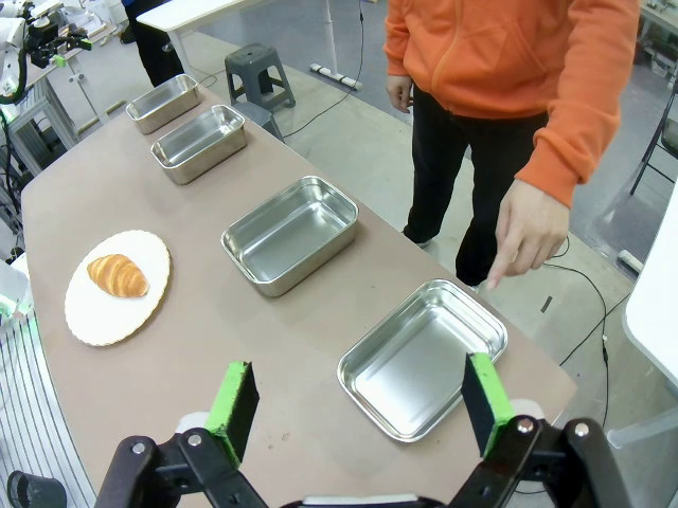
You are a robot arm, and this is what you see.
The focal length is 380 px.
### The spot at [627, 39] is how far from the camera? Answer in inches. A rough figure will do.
13 inches

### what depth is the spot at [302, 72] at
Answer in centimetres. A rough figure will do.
249 centimetres

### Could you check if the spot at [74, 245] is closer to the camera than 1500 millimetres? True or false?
true

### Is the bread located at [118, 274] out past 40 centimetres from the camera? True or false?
true

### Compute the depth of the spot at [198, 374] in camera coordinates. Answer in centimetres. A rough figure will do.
48 centimetres

